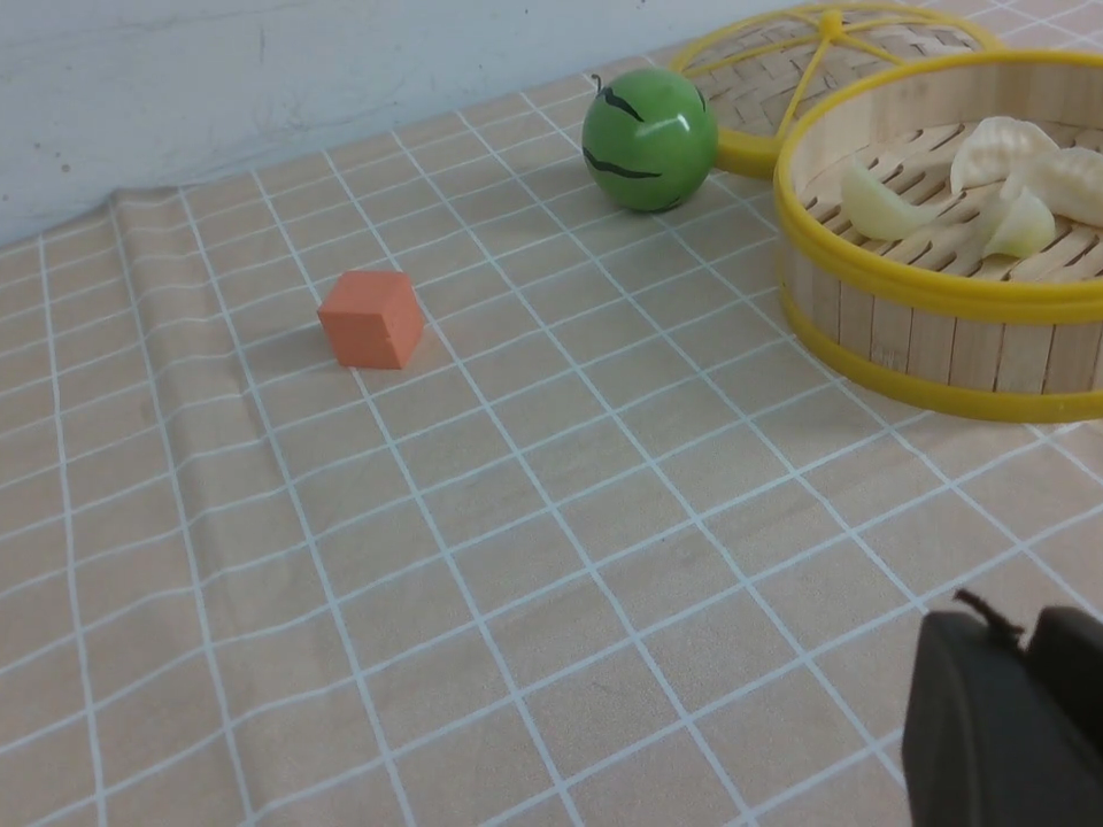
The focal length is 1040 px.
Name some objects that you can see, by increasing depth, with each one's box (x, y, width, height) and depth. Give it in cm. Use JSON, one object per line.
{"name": "dumpling", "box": [978, 187, 78, 71], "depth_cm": 45.7}
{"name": "dumpling", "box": [840, 161, 102, 80], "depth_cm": 48.2}
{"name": "orange block", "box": [317, 271, 107, 99], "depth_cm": 50.6}
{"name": "dumpling", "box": [950, 116, 108, 78], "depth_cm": 50.9}
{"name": "green ball", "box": [581, 68, 137, 144], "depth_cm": 55.8}
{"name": "bamboo steamer basket", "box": [669, 2, 333, 178], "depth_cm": 65.1}

